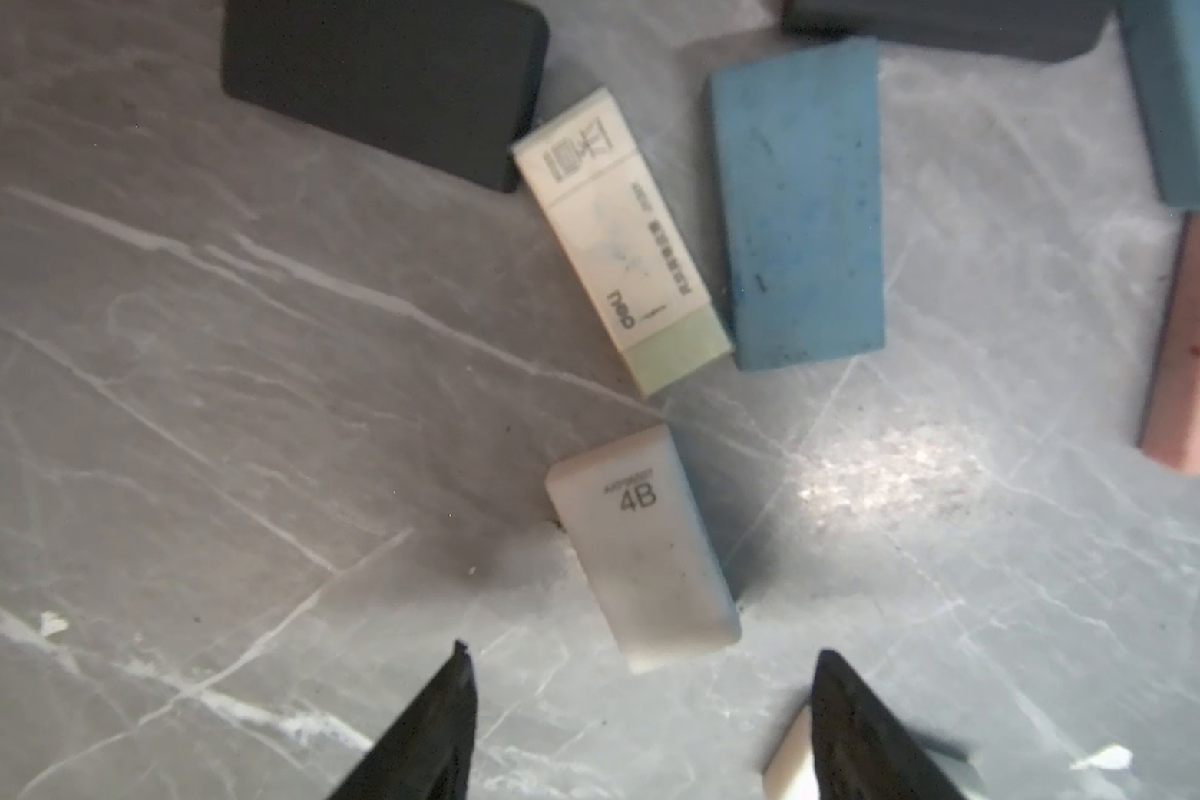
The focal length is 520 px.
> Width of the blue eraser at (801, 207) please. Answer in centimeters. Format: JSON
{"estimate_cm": 2.5}
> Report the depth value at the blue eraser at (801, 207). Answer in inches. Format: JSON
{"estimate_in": 3.2}
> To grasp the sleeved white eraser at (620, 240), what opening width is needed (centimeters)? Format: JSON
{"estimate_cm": 1.7}
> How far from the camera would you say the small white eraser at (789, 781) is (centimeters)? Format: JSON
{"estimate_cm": 11.4}
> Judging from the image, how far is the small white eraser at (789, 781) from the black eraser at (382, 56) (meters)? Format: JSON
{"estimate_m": 0.151}
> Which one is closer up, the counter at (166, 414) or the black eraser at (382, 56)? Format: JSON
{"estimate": "black eraser"}
